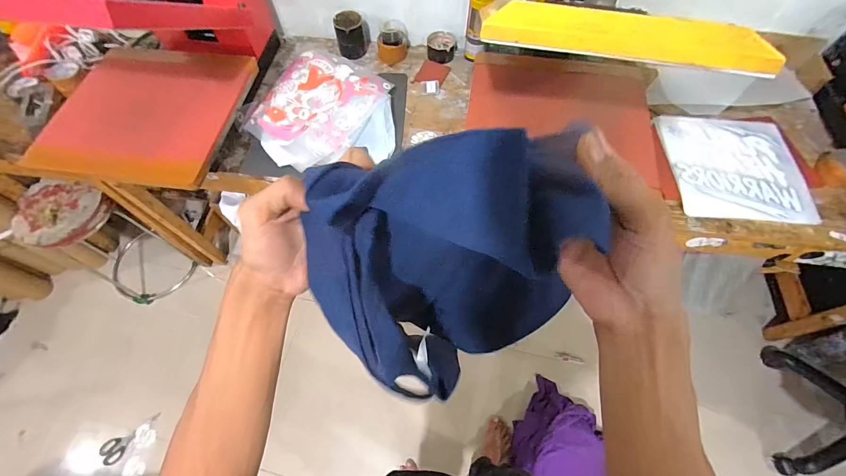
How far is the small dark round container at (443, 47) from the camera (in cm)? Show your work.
Edges: (441, 30), (441, 64)
Physical size ~ 10.0 cm
Size in pixels = 64 - 30 = 34 px
Focal length ~ 360 px
Distance from the camera = focal length * physical size / size in pixels = 360 * 10.0 / 34 = 105.9 cm
